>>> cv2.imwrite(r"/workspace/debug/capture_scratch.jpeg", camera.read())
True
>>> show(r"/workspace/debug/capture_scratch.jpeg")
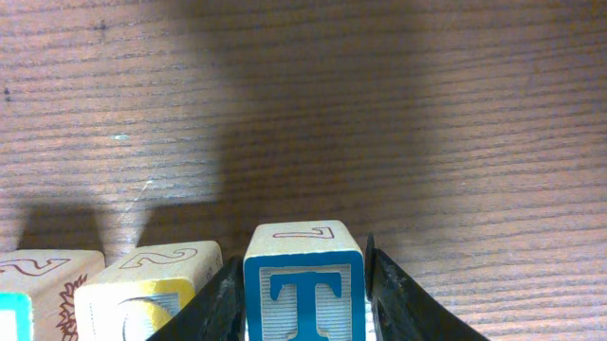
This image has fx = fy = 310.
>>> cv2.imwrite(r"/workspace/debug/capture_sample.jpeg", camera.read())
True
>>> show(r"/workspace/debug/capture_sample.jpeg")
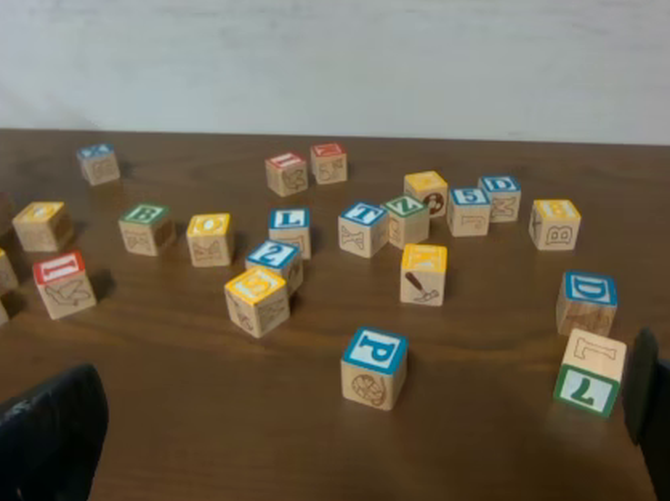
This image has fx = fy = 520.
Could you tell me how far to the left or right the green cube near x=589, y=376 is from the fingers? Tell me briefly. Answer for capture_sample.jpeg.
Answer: 120 millimeters to the right.
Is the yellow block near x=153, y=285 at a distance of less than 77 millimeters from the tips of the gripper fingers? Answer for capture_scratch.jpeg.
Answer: Yep
